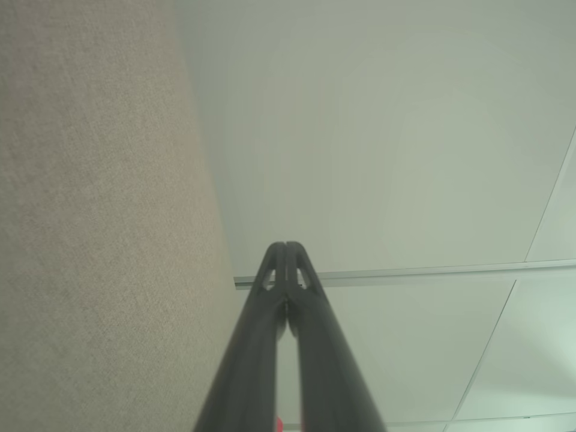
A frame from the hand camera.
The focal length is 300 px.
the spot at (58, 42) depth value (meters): 0.16
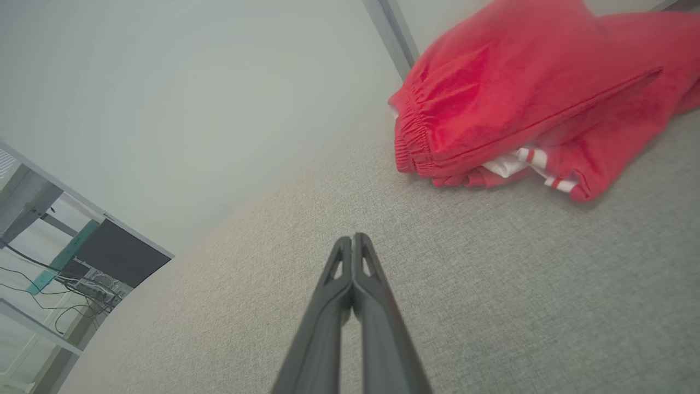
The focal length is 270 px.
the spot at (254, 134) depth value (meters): 0.71
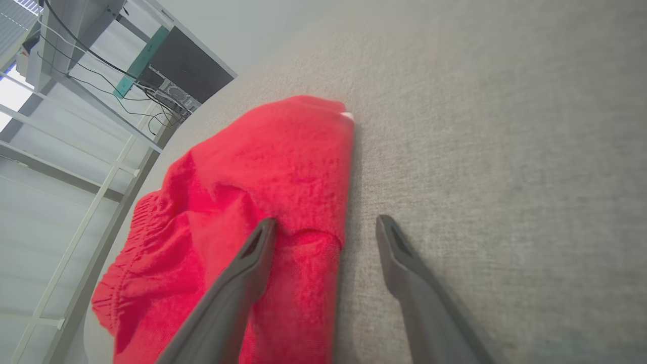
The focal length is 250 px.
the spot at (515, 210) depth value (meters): 0.08
